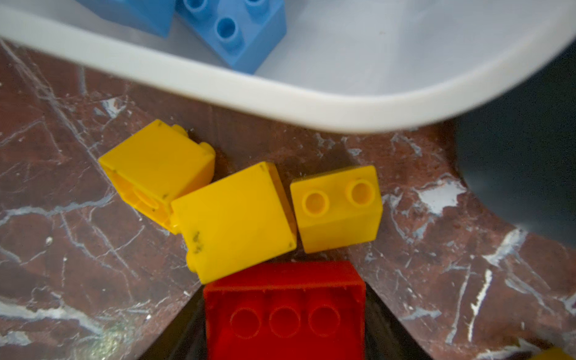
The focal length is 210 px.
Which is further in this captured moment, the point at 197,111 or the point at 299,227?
the point at 197,111

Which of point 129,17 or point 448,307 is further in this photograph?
point 448,307

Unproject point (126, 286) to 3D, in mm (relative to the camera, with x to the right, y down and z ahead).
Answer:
(-89, 55, 112)

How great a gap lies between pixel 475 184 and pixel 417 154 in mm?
26

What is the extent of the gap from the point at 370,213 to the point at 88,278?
15.1 centimetres

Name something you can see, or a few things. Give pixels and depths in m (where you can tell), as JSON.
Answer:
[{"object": "white tub", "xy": [310, 109], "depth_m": 0.039}, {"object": "red brick", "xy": [284, 316]}]

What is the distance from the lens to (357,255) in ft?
0.347

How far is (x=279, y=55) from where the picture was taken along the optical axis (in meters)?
0.098

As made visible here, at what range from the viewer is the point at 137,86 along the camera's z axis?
4.15 inches

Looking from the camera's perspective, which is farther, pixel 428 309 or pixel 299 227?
pixel 428 309

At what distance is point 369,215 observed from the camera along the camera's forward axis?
7.7 centimetres

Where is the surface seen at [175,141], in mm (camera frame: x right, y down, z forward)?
(-50, -16, 90)

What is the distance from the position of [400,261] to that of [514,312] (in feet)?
0.196

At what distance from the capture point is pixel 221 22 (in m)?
0.077

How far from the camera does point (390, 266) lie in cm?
10.5

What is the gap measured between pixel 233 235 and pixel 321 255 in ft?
0.168

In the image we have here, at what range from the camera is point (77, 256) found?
0.368 feet

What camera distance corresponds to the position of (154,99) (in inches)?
4.14
